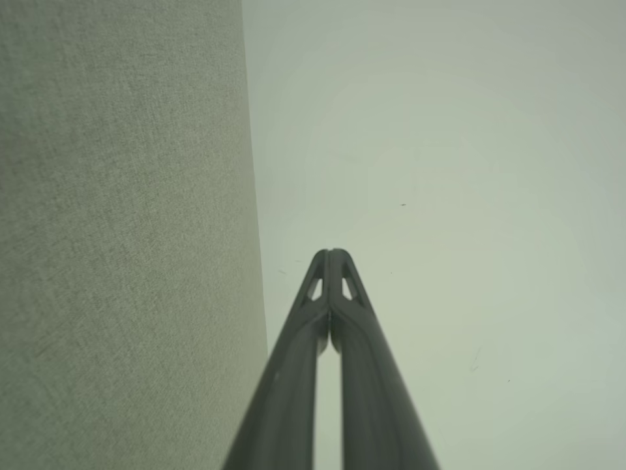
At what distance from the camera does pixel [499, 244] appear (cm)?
I'd estimate 59.4 centimeters.
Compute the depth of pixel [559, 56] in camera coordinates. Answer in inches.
Depth: 17.1 inches.
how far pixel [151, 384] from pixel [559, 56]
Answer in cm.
approx 62.5 centimeters
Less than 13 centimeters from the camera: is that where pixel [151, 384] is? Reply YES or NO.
NO
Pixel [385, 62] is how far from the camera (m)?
Looks like 0.478 meters.
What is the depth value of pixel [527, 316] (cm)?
I'd estimate 65.2 centimeters.
